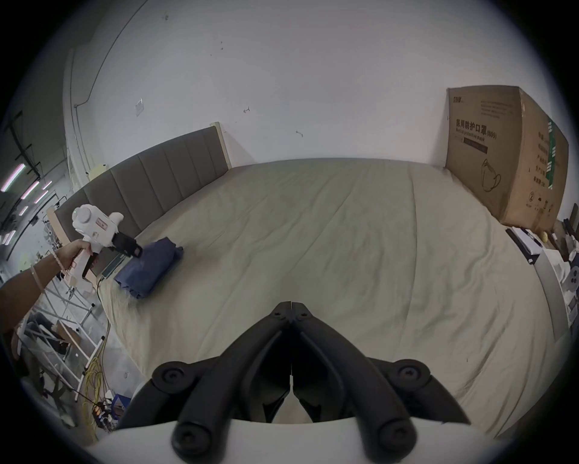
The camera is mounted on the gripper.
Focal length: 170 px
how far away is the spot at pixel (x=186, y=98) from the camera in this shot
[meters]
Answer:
About 0.94 m.
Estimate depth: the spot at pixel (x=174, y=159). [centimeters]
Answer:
About 76 cm.
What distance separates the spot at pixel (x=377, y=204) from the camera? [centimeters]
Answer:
About 46 cm.
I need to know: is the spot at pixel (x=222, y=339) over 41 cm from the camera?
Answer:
No.
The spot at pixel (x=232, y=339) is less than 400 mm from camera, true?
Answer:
Yes.
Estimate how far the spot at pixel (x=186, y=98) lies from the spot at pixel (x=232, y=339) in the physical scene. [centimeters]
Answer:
About 162 cm.
